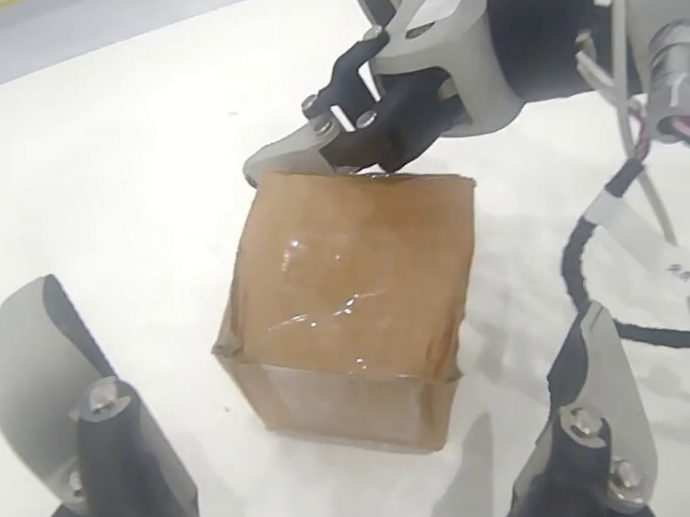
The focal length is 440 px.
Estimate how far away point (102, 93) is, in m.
0.37
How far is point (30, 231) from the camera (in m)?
0.28
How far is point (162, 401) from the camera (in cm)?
20.5
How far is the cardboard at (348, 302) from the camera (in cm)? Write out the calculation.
True size ≈ 6.1 cm
Endpoints: (231, 289), (462, 315)
Size in pixels = sqrt((462 - 231)^2 + (315 - 289)^2) = 232 px
Depth = focal length * true size / size in pixels = 440 * 6.1 / 232 = 11.6 cm
